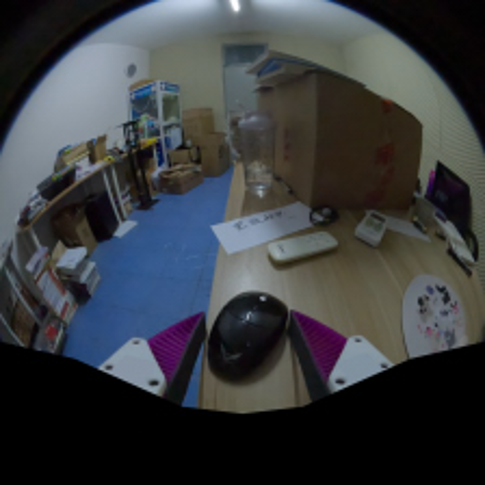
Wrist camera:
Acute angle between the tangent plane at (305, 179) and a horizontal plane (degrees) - 88 degrees
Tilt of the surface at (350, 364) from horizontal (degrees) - 37 degrees
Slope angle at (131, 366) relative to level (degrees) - 35 degrees
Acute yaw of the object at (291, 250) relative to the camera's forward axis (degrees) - 76 degrees
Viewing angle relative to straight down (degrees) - 52 degrees
